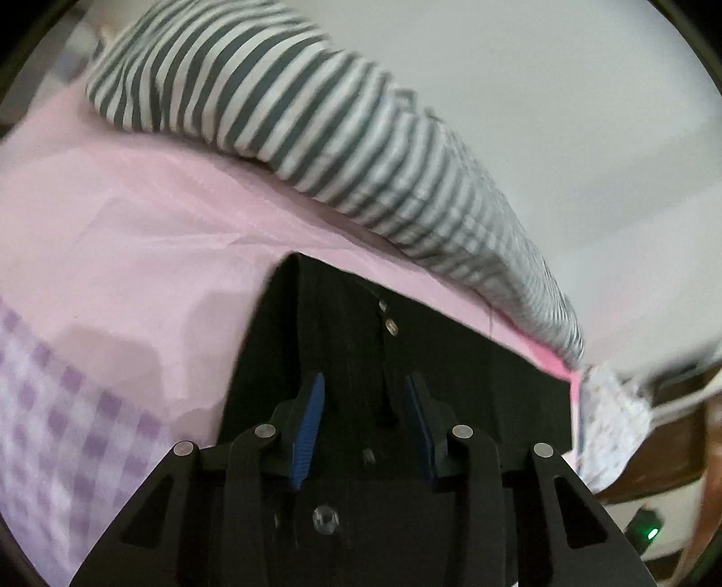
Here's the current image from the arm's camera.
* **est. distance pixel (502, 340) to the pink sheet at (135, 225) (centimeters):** 48
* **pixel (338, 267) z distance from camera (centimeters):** 24
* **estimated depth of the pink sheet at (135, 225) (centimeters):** 16
